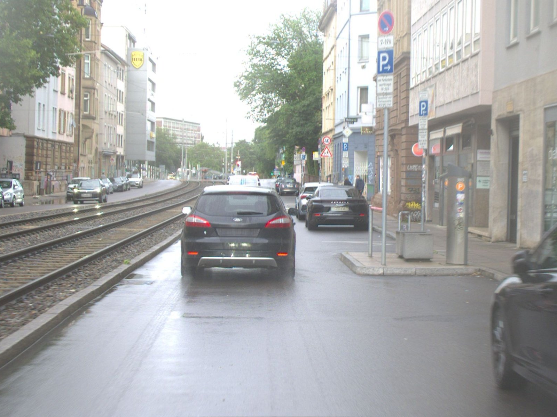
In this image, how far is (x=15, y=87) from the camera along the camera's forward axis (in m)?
71.2

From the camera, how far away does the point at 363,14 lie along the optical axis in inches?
3009

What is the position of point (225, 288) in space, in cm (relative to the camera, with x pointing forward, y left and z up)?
(1764, 78, -117)

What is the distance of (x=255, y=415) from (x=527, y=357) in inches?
74.9

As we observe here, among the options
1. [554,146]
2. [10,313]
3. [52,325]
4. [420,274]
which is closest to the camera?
[52,325]

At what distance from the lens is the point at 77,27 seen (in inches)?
2794

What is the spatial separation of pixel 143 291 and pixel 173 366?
6.87 meters

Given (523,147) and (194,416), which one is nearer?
(194,416)

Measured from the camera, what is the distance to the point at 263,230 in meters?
17.6

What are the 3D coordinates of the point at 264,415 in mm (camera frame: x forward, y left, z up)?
(8008, 94, -1379)

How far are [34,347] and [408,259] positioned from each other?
13101 mm

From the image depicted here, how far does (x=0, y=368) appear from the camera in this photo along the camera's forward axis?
364 inches

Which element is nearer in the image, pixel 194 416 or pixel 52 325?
pixel 194 416

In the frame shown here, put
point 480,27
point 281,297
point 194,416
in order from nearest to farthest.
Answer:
point 194,416 < point 281,297 < point 480,27

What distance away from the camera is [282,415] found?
315 inches

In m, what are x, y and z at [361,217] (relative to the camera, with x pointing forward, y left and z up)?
(37.19, -2.57, -0.29)

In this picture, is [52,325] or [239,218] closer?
[52,325]

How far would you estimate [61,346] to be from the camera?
11234 millimetres

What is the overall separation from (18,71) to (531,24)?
135 ft

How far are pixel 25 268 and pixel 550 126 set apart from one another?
11.4m

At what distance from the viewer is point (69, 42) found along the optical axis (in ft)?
239

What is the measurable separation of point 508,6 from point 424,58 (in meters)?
13.6

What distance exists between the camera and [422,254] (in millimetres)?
21473
